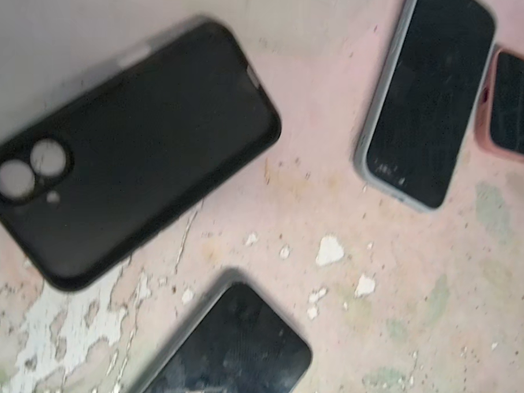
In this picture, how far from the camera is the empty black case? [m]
0.202m
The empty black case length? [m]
0.151m
